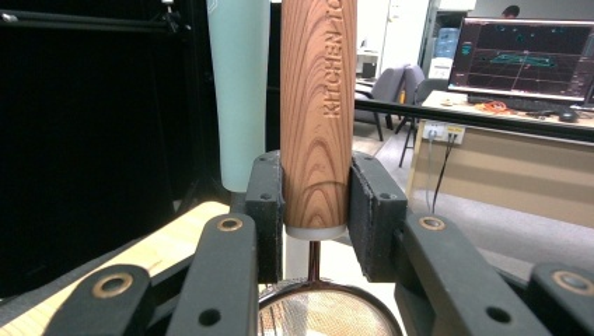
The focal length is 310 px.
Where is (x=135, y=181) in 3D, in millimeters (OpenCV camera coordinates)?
(-700, 59, 1320)

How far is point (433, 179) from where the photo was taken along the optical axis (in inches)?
59.77

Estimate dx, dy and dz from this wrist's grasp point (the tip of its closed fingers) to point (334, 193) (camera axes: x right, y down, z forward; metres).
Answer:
(0.003, 0.002, -0.017)

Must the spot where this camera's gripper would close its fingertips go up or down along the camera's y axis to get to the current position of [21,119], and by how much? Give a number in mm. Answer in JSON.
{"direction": "up", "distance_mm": 150}

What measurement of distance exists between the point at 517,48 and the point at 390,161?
56.14 inches

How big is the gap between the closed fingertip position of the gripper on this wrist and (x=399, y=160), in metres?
2.849

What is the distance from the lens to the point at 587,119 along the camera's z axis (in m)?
1.256

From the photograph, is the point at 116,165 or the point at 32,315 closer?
the point at 32,315

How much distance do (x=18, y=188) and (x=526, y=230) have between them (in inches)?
97.48

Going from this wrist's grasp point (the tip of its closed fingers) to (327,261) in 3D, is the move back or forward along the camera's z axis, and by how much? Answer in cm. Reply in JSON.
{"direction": "forward", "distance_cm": 42.1}

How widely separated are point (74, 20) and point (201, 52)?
1.486 ft

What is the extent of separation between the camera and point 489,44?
1.457m

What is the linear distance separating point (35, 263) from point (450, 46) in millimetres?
4565

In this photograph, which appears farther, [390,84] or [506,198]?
[390,84]

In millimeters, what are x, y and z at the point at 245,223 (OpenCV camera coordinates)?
(-12, 13, 72)

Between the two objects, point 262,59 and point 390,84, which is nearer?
point 262,59

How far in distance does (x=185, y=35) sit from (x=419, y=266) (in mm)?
1405

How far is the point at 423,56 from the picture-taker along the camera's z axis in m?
4.453

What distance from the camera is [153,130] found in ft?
4.379

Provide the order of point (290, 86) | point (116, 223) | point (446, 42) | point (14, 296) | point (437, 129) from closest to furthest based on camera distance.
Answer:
point (290, 86) < point (14, 296) < point (116, 223) < point (437, 129) < point (446, 42)

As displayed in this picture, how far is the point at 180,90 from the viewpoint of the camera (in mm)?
1402

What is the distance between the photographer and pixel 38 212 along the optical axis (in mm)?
1007

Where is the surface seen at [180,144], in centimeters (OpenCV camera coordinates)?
(-56.9, -11.3, 149.0)

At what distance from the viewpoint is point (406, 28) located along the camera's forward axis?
14.513ft

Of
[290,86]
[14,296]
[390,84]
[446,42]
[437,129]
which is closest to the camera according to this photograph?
[290,86]

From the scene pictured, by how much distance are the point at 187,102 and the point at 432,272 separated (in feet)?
5.027

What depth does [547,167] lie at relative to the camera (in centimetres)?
129.1
